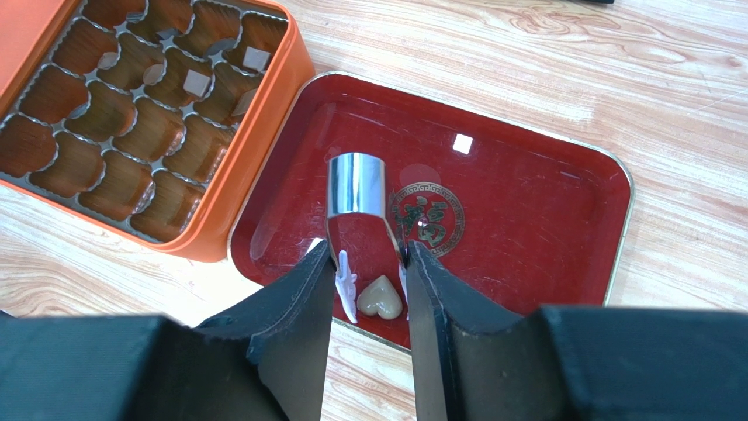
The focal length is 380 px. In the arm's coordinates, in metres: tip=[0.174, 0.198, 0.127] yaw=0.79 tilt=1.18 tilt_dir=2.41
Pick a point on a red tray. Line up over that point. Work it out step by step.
Red tray: at (523, 192)
Going straight down, the gripper lands at: (387, 281)
Gap right in the picture ≈ 0.095 m
Gap up in the picture ≈ 0.062 m
Picture right, in the arm's axes = (cos(yaw), sin(yaw)) = (cos(0.79), sin(0.79)) = (0.704, 0.710)
Picture up, in the arm's axes = (-sin(yaw), cos(yaw)) = (-0.710, 0.704)
Move = gap right × picture right + gap up × picture up = 0.095 × (0.704, 0.710) + 0.062 × (-0.710, 0.704) = (0.023, 0.111) m
Goal = tip + move = (0.174, 0.198) + (0.023, 0.111) = (0.197, 0.309) m
Distance to move = √(0.023² + 0.111²) = 0.113 m
Lined up to begin with (within 0.02 m)? 0.113 ≥ 0.02, so no
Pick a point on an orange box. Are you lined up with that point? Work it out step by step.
Orange box: at (131, 149)
Going straight down, the gripper lands at: (387, 281)
Gap right in the picture ≈ -0.178 m
Gap up in the picture ≈ 0.091 m
Picture right, in the arm's axes = (cos(yaw), sin(yaw)) = (cos(0.79), sin(0.79)) = (0.704, 0.710)
Picture up, in the arm's axes = (-sin(yaw), cos(yaw)) = (-0.710, 0.704)
Move = gap right × picture right + gap up × picture up = -0.178 × (0.704, 0.710) + 0.091 × (-0.710, 0.704) = (-0.190, -0.062) m
Goal = tip + move = (0.174, 0.198) + (-0.190, -0.062) = (-0.016, 0.136) m
Distance to move = √((-0.190)² + (-0.062)²) = 0.200 m
Lined up (within 0.02 m)? 0.200 ≥ 0.02, so no
